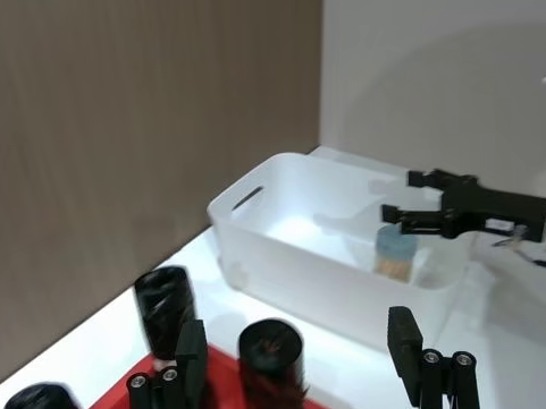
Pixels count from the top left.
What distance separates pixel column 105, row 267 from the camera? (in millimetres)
563
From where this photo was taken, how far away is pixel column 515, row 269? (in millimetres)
608
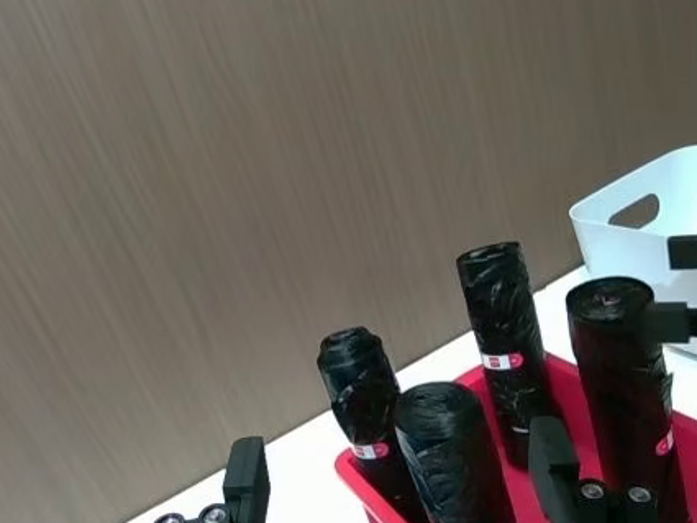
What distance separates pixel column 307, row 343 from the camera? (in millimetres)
610
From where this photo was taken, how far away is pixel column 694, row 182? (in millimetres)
649
